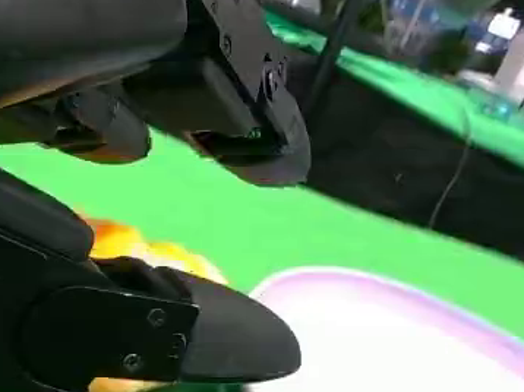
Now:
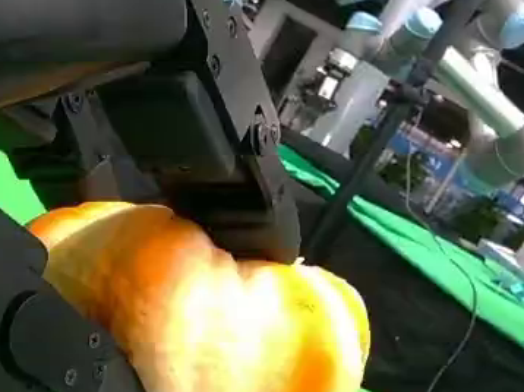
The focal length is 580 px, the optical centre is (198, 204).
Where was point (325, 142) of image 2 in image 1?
[296, 0]
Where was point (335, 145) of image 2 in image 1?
[307, 1]
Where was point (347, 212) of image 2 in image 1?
[338, 66]
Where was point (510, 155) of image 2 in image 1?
out of view
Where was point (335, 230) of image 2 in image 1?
[329, 85]
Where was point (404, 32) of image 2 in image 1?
out of view
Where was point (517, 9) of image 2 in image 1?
out of view
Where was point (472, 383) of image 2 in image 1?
[471, 203]
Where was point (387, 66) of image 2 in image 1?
out of view
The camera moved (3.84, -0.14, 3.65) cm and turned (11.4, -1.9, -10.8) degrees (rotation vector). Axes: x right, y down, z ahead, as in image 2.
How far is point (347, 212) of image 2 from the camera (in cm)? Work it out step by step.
Same point in image 1: (338, 66)
Lens distortion: small
With the camera's turn undone = (338, 66) rotated by (-11.4, 1.9, 10.8) degrees = (368, 212)
Disparity in x = 368 - 347 = 21 px
Pixels from centre = 368 - 198 = 170 px
Depth = (focal length * move right - pixels from centre * move ahead) / disparity = (580 * 3.84 - 170 * 3.65) / 21 = (2227.2 - 620.5) / 21 = 1606.7 / 21 = 76.5 cm
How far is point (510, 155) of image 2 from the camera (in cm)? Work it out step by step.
Same point in image 1: out of view, so can't triangulate
Depth by eye ≈ 136.0 cm
